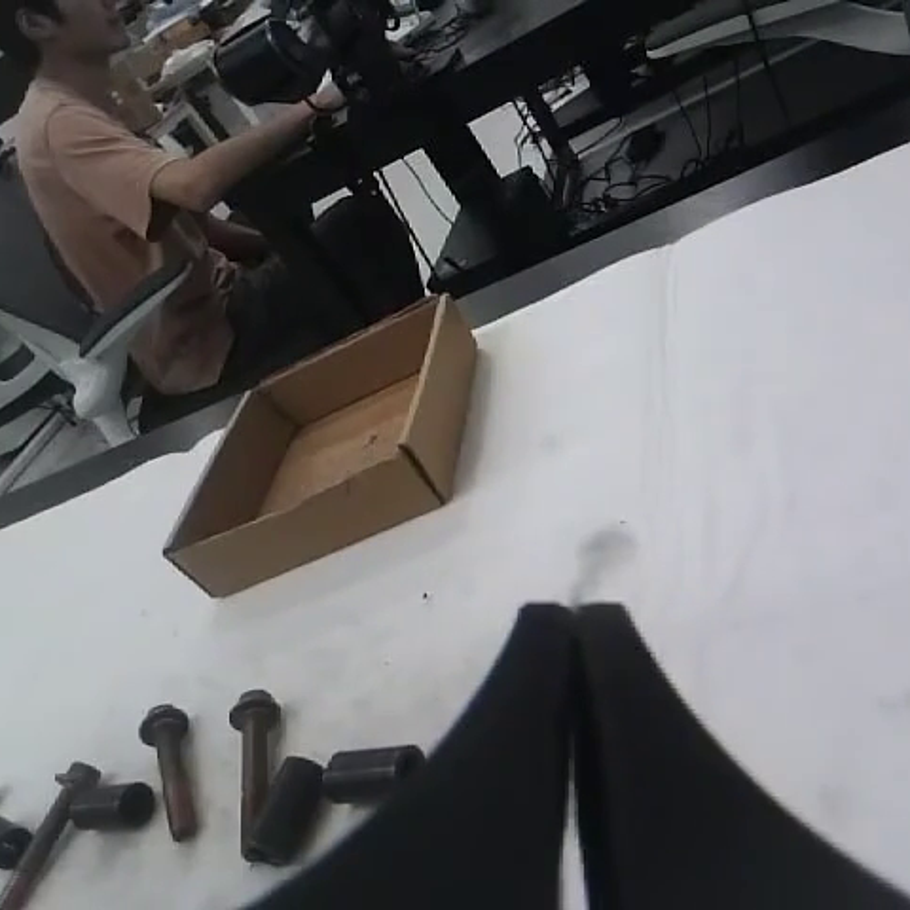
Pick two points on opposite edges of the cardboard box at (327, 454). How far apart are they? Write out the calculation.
True size: about 17.4 cm
Opposite edges: (175, 529), (470, 385)
Size in pixels = sqrt((470 - 175)^2 + (529 - 385)^2) = 328 px
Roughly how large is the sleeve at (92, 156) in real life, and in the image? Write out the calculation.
True size: about 20.4 cm
Opposite edges: (46, 129), (150, 192)
Size in pixels = sqrt((150 - 46)^2 + (192 - 129)^2) = 122 px
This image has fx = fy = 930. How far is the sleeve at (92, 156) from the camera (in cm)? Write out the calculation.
Depth = focal length * true size / size in pixels = 930 * 20.4 / 122 = 155.5 cm
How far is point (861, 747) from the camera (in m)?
0.260
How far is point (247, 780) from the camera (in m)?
0.364
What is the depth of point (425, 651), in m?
0.383
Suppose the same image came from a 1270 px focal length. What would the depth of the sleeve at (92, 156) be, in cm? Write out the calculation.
Depth = focal length * true size / size in pixels = 1270 * 20.4 / 122 = 212.4 cm
